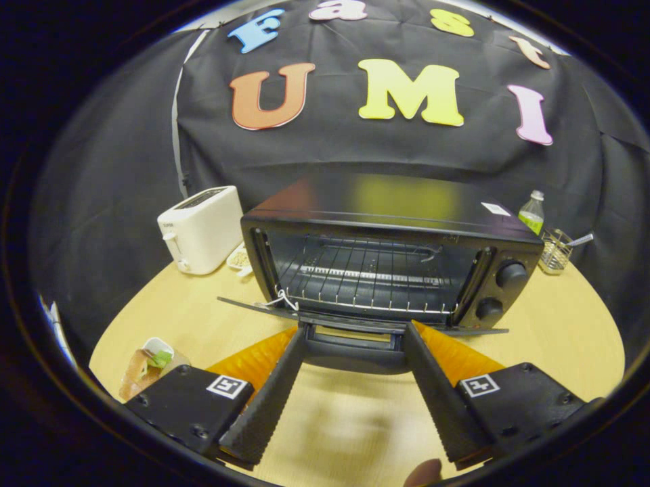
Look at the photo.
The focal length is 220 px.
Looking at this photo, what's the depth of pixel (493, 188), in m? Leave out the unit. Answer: 0.543
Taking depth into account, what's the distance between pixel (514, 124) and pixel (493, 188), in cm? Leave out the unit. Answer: 30.9
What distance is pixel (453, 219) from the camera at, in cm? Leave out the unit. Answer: 18.3
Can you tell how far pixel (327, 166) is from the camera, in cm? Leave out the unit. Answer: 63.3
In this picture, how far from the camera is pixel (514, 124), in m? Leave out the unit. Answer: 0.399
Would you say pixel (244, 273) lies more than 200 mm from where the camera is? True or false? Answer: True.
